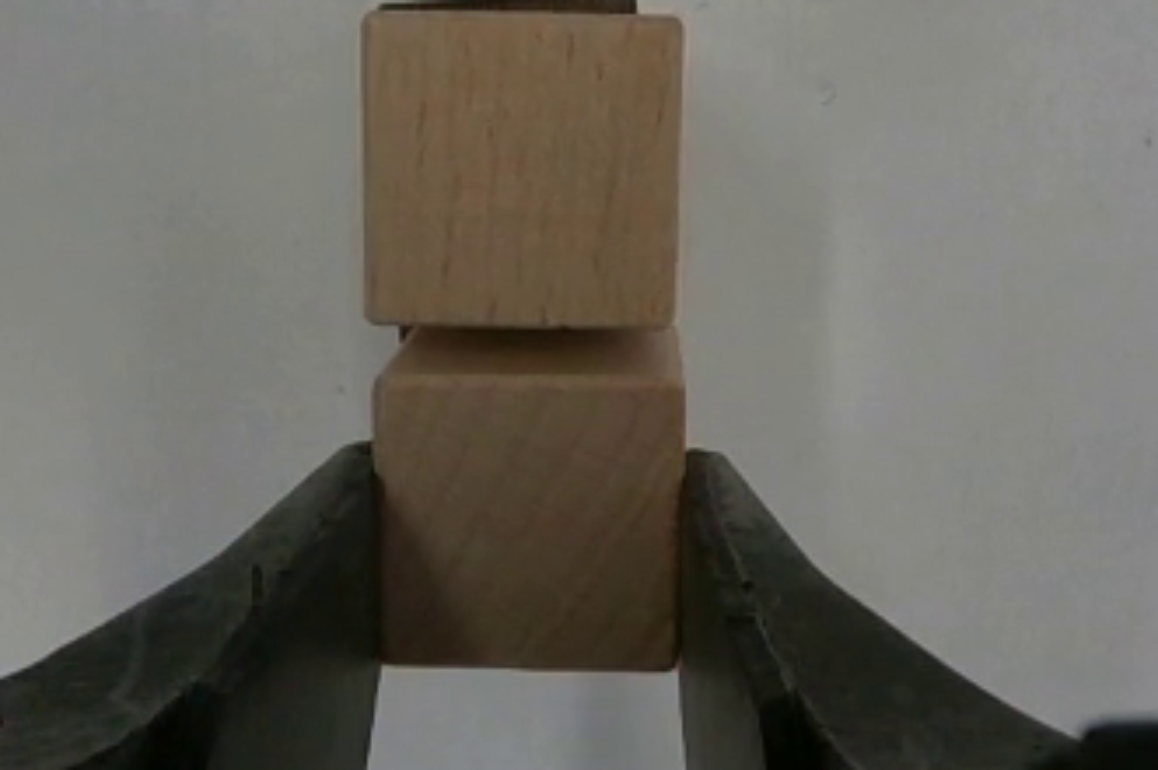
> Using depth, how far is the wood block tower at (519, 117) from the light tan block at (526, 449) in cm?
about 3 centimeters
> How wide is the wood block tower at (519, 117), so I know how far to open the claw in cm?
about 3 centimeters
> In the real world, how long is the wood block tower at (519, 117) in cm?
about 7 centimeters
